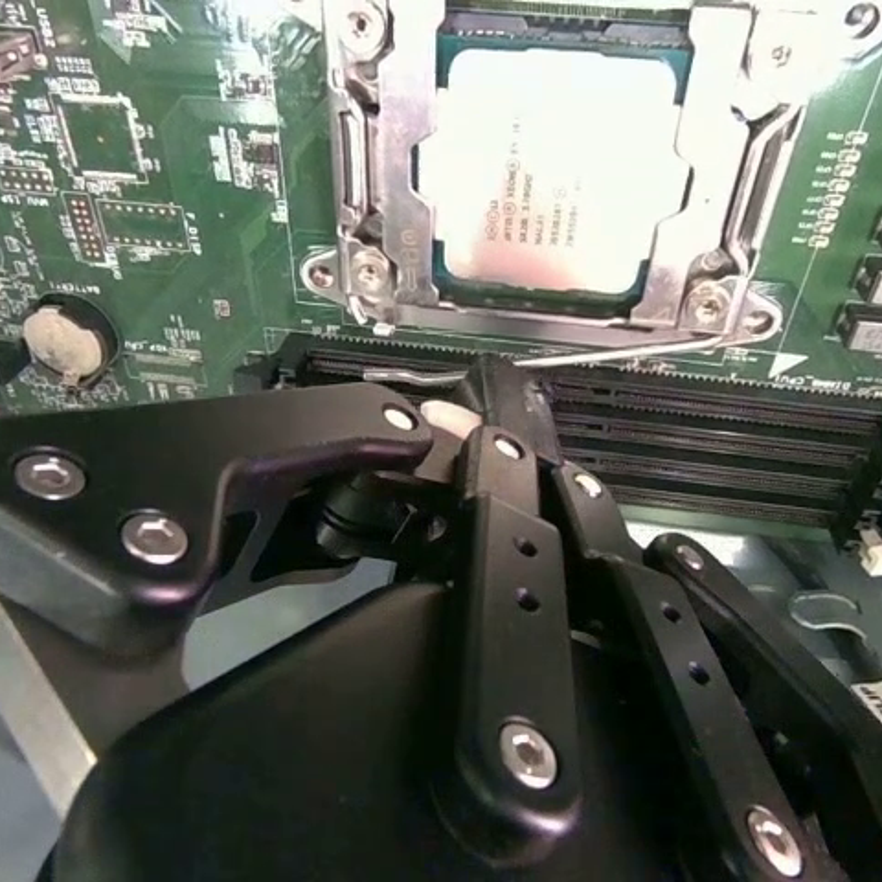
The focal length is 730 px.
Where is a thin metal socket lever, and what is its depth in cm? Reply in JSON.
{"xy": [640, 350], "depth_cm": 16.1}
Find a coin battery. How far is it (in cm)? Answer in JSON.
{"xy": [65, 342], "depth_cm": 18.0}
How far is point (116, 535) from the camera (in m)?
0.07
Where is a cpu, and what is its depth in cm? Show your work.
Position in the image: (555, 175)
Endpoints: (547, 289), (561, 51)
Span in pixels = √((561 − 547)² + (289 − 51)²) = 238 px
True span ≈ 4.4 cm
Depth = focal length × true span ÷ span in pixels = 730 × 4.4 ÷ 238 = 13.5 cm
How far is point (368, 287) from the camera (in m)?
0.16
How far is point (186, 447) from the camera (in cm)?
8.4
